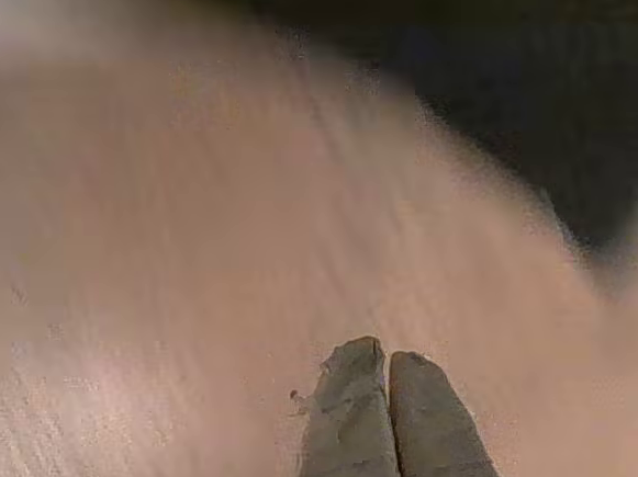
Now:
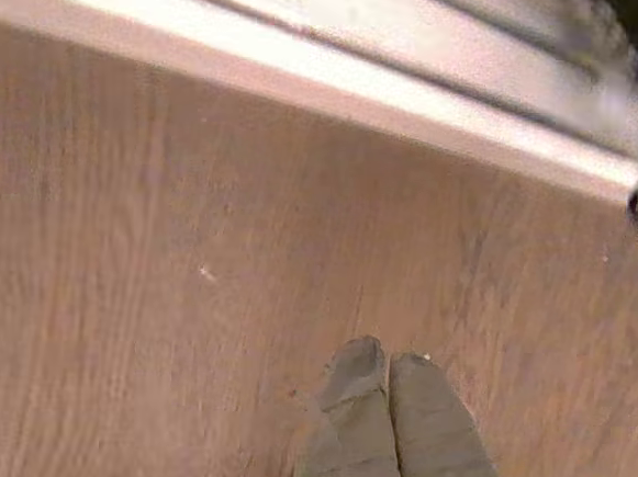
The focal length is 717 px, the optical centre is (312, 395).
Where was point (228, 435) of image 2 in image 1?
out of view
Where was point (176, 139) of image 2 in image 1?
out of view
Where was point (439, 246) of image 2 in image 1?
[277, 146]
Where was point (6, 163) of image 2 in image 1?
out of view
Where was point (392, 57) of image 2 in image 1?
out of view
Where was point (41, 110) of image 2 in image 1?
out of view
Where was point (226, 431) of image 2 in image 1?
out of view
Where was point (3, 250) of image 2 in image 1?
out of view
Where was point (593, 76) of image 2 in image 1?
out of view
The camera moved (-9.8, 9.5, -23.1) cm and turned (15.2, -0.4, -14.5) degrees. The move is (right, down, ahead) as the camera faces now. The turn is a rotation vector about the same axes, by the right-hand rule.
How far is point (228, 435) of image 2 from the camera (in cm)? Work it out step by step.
Match in image 1: out of view, so can't triangulate
Depth by eye ≈ 52.8 cm
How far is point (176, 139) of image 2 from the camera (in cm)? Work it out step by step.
Match in image 1: out of view, so can't triangulate
Depth by eye ≈ 42.5 cm
